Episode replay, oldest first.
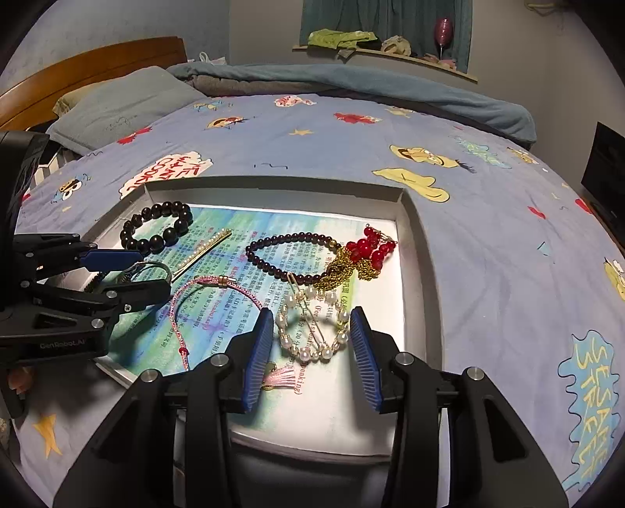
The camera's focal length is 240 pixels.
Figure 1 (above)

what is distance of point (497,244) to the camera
0.188 meters.

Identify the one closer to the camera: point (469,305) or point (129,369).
Point (129,369).

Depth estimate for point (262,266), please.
0.171 meters.

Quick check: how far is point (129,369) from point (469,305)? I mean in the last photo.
0.229 meters.

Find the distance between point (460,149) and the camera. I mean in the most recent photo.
0.419 meters.

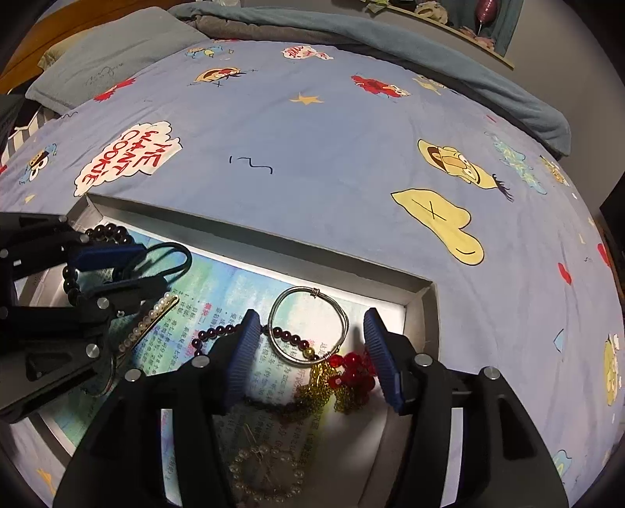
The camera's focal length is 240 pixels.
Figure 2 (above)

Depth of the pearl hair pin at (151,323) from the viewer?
0.126 meters.

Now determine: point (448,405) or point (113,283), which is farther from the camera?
Point (113,283).

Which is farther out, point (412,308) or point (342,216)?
Point (342,216).

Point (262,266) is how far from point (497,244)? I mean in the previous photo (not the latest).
0.225 meters.

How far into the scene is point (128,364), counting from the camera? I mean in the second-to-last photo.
0.109 meters.

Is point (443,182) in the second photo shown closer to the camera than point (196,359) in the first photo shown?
No.

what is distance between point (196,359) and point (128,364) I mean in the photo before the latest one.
0.052 meters.

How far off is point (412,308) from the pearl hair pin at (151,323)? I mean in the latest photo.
0.163 meters.

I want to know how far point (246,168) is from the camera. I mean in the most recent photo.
0.207 meters.

